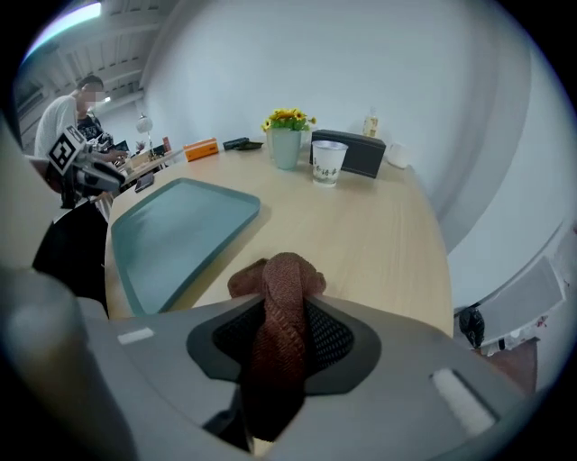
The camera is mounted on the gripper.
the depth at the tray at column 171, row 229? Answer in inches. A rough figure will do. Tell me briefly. The tray at column 171, row 229 sits about 8 in away.
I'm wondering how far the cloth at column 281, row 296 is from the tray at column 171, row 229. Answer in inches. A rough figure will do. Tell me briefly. That's roughly 9 in.
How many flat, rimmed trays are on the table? There is one tray on the table.
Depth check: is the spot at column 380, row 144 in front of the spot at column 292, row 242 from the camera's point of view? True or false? False.
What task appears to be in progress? The gripper appears to be using a cloth to wipe the table or moving the cloth across it.
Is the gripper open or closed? The gripper appears to be closed on a brown cloth.
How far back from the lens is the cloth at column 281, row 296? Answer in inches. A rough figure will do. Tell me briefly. It's about 4 in away.
